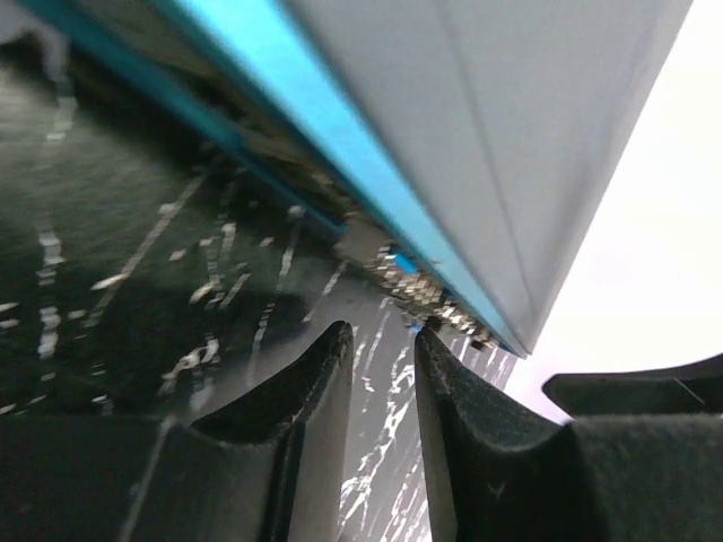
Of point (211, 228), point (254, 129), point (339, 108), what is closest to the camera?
point (339, 108)

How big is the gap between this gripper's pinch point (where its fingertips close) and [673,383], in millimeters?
188

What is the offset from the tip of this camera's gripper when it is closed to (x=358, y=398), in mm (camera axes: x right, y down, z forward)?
(-7, 34, 56)

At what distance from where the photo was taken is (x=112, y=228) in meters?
0.079

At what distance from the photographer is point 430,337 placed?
5.07 inches

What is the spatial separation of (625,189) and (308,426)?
0.751 m

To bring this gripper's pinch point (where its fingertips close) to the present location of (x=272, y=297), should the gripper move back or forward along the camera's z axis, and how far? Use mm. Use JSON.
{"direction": "back", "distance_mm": 25}

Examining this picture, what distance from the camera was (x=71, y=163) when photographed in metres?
0.070

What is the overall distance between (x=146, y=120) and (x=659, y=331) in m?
0.748

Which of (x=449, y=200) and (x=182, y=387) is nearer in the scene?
(x=449, y=200)

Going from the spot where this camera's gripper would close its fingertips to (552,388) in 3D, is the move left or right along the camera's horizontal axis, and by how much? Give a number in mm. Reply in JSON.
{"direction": "right", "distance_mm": 99}

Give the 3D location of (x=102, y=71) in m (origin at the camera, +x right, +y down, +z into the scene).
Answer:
(-0.035, -0.027, 0.069)

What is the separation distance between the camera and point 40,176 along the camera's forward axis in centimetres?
6.7

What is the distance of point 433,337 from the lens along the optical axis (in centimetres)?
12.9

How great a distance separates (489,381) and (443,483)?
0.491 meters

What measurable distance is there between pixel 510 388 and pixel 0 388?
0.744 meters

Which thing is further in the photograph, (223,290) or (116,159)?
(223,290)

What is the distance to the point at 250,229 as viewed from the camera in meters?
0.107

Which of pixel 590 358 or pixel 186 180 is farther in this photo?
pixel 590 358

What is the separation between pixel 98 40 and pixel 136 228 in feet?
0.096

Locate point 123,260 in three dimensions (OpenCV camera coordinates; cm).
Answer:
(-3.9, -0.2, 8.3)

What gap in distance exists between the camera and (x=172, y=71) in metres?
0.065

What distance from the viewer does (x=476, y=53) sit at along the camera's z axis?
6.3 cm

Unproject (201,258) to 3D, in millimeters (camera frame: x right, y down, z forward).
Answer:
(-31, -3, 98)

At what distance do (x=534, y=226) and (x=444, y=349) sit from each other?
0.178 feet

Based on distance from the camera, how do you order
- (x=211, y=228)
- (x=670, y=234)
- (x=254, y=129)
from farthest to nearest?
1. (x=670, y=234)
2. (x=211, y=228)
3. (x=254, y=129)

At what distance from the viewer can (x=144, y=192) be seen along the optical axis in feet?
0.268
